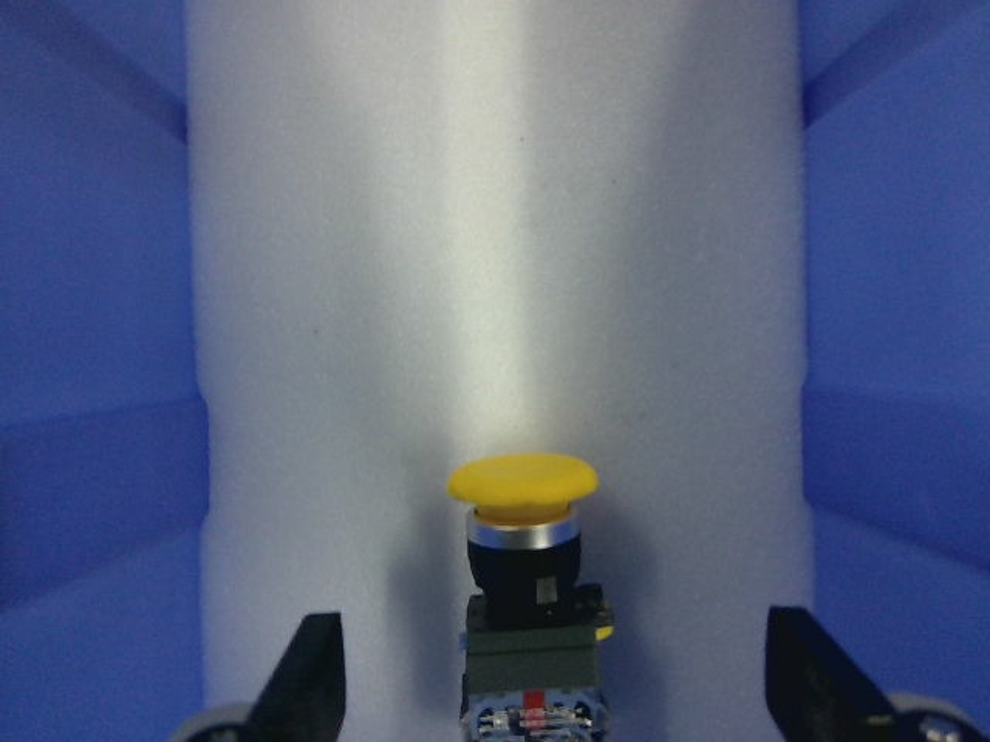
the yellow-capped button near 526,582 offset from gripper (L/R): left by 0.5 cm
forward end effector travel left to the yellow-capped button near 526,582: 1.4 cm
